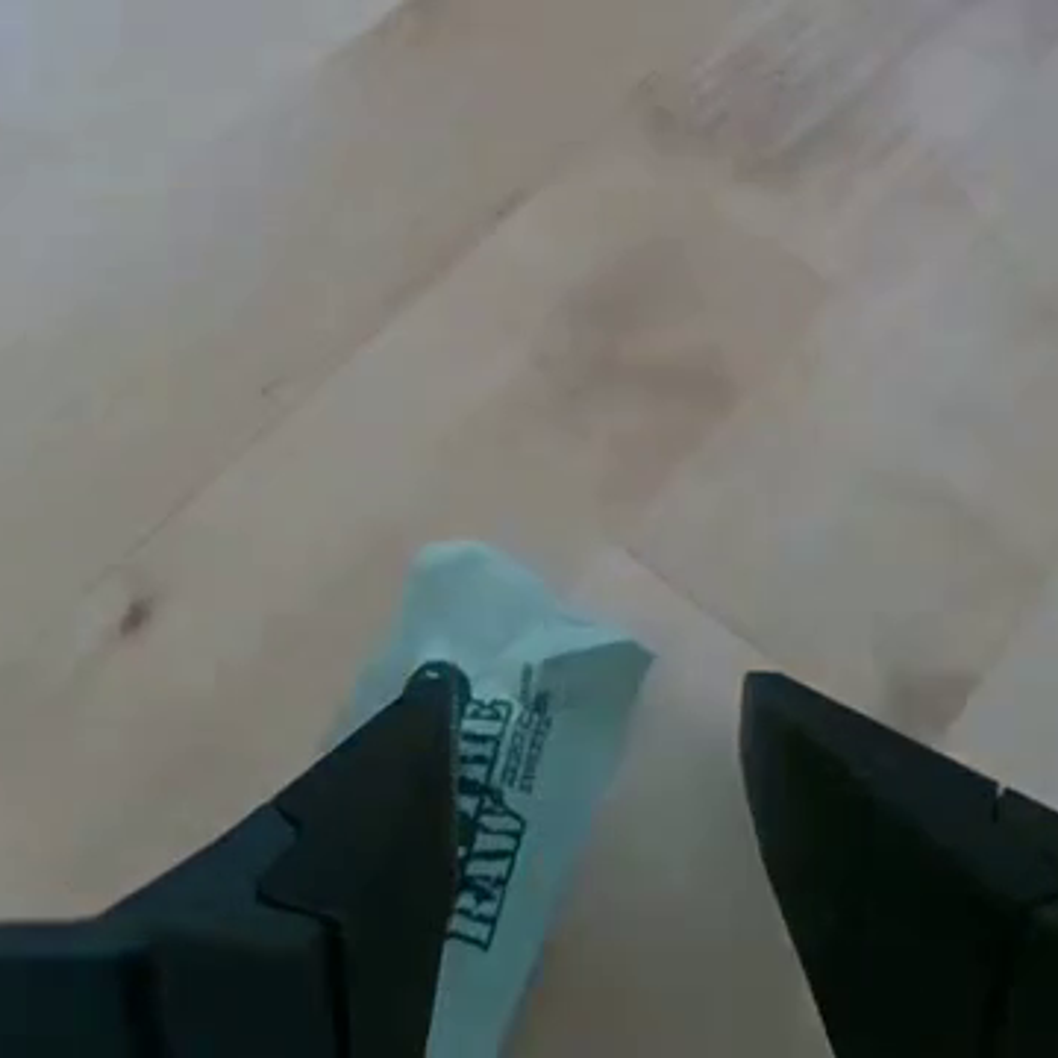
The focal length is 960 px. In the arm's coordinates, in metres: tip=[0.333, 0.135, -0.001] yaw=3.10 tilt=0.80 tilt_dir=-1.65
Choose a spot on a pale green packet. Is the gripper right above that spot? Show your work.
Pale green packet: pixel (551, 665)
Going straight down, the gripper lands at: (592, 705)
Offset right in the image: about -0.004 m
Offset up in the image: about 0.004 m
Image right, in the arm's axes = (cos(yaw), sin(yaw)) = (cos(3.10), sin(3.10)) = (-0.999, 0.042)
Image up, in the arm's axes = (-sin(yaw), cos(yaw)) = (-0.042, -0.999)
Move = offset right * image right + offset up * image up = -0.004 * (-0.999, 0.042) + 0.004 * (-0.042, -0.999) = (0.004, -0.004) m
New position = tip + move = (0.333, 0.135) + (0.004, -0.004) = (0.337, 0.131) m
Length of the move = sqrt(0.004^2 + (-0.004)^2) = 0.006 m
Lined up (within 0.02 m)? 0.006 < 0.02, so yes
